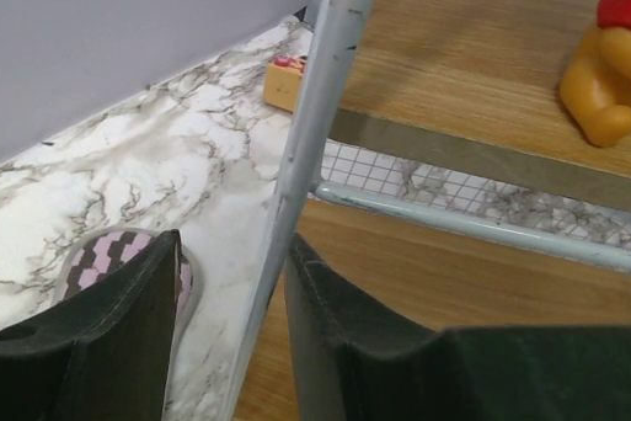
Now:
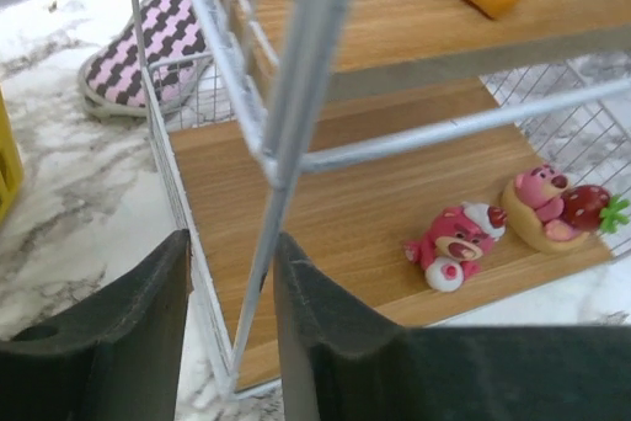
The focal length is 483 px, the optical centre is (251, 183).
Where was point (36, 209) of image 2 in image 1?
out of view
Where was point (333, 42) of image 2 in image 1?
moved
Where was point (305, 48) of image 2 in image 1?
moved
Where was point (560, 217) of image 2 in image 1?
out of view
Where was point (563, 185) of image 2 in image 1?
out of view
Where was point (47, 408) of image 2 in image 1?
on the gripper
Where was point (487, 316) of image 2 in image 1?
out of view
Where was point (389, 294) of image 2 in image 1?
out of view
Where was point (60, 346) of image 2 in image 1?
on the gripper
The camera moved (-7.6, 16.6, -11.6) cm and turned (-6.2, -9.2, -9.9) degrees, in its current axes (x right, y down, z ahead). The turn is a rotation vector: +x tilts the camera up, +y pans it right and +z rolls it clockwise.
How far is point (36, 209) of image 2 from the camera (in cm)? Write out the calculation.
Match in image 1: out of view, so can't triangulate
Depth by eye ≈ 33.9 cm
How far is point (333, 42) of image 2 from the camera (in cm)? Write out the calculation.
Match in image 1: it moved, so can't triangulate
Depth by eye ≈ 5.9 cm
